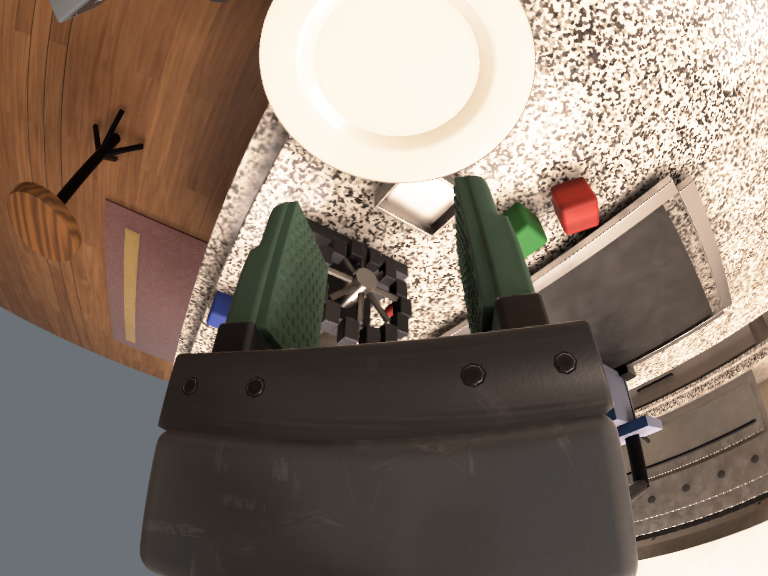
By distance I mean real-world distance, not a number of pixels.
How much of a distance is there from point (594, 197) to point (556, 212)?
6.4cm

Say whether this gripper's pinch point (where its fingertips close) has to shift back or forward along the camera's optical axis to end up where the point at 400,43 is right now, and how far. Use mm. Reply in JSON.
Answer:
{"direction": "forward", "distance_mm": 144}

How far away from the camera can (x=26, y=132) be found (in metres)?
1.049

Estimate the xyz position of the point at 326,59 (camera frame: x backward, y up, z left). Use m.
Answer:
(-0.289, 0.218, 0.055)

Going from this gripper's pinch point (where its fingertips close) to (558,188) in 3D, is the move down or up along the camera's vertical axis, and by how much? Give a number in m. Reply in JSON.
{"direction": "up", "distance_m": 0.101}

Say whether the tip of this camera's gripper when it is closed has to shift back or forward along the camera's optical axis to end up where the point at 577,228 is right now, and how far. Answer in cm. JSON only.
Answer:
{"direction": "forward", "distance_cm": 26.7}

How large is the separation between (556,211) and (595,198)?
0.204 ft

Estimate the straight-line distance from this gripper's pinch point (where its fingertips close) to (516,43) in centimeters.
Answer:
25.8

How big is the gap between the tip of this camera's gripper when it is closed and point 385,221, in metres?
0.339

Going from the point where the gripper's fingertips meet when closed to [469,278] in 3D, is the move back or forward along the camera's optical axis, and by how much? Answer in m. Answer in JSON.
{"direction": "back", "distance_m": 0.029}

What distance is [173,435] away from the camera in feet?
0.207

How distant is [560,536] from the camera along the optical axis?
4.1cm

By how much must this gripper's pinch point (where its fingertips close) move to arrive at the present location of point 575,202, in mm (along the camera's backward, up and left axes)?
(-242, 79, -226)

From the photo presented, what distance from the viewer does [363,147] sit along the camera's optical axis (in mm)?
351

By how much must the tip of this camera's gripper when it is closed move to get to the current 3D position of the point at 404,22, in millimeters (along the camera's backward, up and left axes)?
(-128, 215, -18)

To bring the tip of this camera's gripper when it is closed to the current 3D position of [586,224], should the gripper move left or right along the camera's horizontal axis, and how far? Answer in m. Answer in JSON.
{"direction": "right", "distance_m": 0.252}

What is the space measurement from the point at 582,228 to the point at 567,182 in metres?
0.061

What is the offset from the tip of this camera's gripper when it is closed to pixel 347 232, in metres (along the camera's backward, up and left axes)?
(-0.349, 0.053, 0.049)

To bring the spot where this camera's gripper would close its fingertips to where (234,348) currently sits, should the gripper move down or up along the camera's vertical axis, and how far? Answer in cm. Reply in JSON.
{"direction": "down", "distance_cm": 3.7}

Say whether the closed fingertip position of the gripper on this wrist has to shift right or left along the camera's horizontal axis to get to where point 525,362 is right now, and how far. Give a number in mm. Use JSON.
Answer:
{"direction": "right", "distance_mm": 26}
